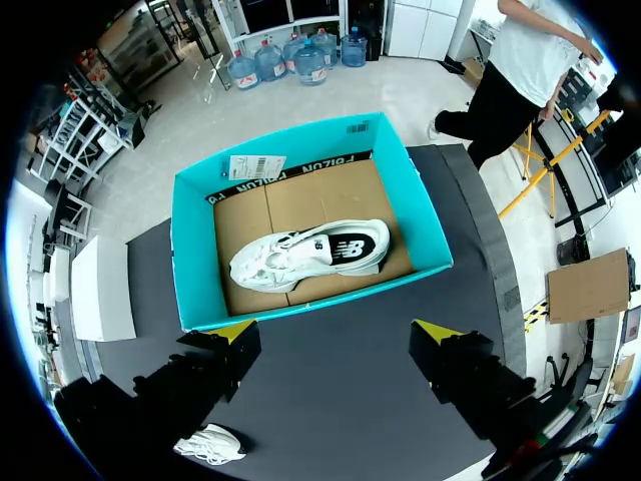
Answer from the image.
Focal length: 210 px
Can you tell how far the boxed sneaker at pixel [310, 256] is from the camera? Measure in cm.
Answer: 31.2
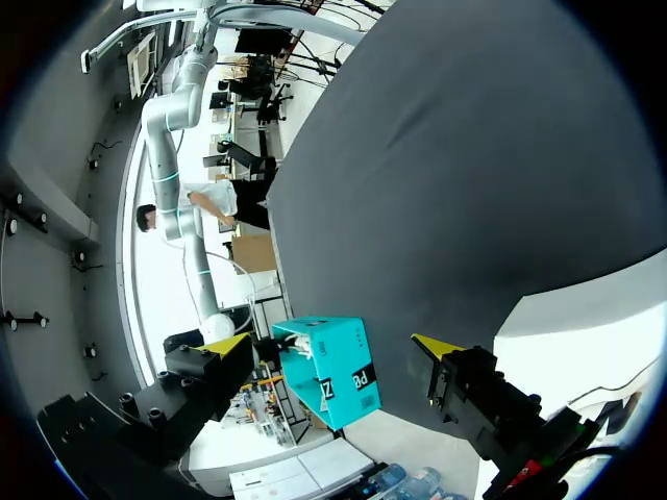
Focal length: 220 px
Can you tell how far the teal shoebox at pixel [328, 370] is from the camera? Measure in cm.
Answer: 47.3
